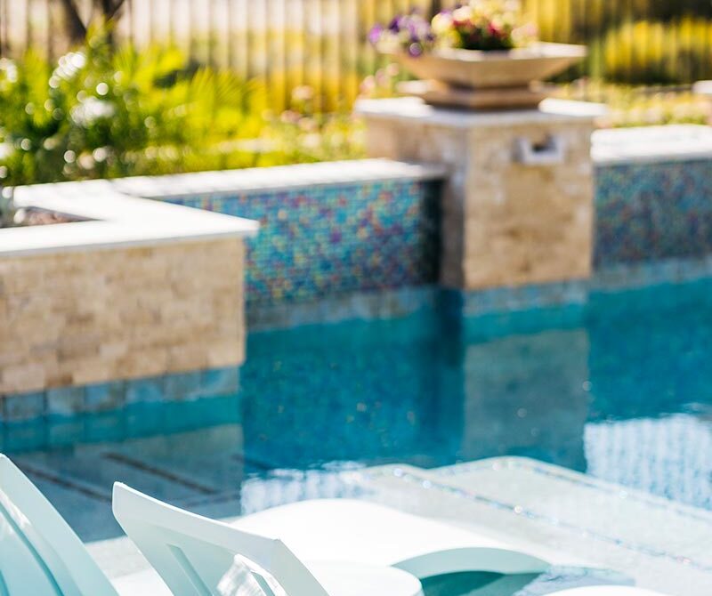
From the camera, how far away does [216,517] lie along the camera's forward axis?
21.8ft

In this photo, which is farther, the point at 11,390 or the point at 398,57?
the point at 398,57

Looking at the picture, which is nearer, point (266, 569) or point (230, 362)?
point (266, 569)

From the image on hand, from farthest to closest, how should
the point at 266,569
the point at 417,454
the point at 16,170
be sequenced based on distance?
1. the point at 16,170
2. the point at 417,454
3. the point at 266,569

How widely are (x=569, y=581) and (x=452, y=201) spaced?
5.22 metres

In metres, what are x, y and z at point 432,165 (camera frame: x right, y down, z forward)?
(0.53, -0.91, 10.92)

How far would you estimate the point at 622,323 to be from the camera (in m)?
10.8

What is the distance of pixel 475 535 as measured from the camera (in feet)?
19.3

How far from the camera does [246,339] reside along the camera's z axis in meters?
9.99

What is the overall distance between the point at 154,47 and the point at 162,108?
2.85ft

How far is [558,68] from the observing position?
36.4 ft

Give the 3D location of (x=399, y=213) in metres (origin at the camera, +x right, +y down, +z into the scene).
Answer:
(0.29, -0.58, 10.72)

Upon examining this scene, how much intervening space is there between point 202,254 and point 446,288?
3034 mm

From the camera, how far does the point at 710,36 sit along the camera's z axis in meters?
17.9

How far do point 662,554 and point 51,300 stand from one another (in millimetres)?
3334

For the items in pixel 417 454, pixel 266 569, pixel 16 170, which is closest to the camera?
pixel 266 569

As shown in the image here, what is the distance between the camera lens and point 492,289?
10.9 meters

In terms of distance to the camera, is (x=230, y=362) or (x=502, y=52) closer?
(x=230, y=362)

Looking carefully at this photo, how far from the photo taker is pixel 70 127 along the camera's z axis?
10375 mm

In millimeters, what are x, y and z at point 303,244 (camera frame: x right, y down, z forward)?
(-339, -351, 10312)

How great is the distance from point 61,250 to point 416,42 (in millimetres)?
3951

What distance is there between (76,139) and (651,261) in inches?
174

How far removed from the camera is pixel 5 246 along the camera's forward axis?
7.69 m
